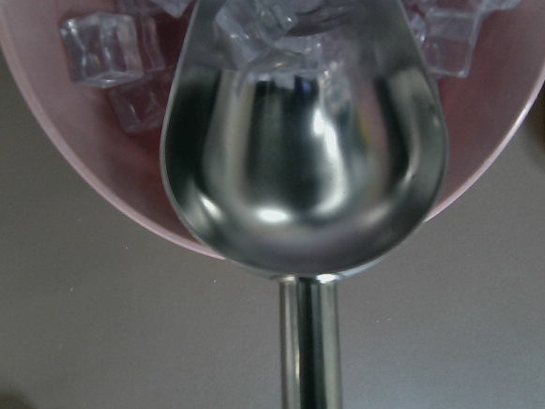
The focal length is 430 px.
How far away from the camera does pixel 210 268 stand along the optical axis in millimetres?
266

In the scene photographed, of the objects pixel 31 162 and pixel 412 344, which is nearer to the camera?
pixel 31 162

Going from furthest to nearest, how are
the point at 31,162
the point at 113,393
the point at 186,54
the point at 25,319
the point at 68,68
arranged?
the point at 113,393 > the point at 25,319 > the point at 31,162 > the point at 68,68 > the point at 186,54

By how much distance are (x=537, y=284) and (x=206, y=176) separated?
0.280 metres

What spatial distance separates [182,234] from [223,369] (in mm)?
160

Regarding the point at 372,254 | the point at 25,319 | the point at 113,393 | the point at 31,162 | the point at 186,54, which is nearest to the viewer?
the point at 372,254

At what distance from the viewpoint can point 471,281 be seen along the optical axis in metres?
0.300

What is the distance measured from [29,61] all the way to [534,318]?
13.77 inches

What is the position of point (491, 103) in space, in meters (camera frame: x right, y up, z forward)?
(0.095, 0.044, 0.189)

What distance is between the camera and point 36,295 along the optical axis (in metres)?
0.252

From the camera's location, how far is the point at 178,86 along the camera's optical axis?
0.487 feet

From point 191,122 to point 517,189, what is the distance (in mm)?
237

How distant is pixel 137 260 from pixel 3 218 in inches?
2.96

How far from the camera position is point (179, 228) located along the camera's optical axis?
0.161 m

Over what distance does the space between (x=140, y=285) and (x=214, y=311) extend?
49mm

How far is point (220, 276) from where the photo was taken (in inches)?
10.57

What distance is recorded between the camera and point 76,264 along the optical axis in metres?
0.252

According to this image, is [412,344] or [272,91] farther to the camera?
[412,344]

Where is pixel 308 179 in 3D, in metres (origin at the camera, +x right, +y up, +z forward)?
(0.011, 0.008, 0.134)

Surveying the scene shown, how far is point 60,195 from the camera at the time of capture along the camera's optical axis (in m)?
0.240

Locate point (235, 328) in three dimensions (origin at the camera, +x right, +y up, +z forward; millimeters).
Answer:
(-24, -80, 279)

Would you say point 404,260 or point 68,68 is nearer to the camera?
point 68,68

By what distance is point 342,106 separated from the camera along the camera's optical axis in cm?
13.9
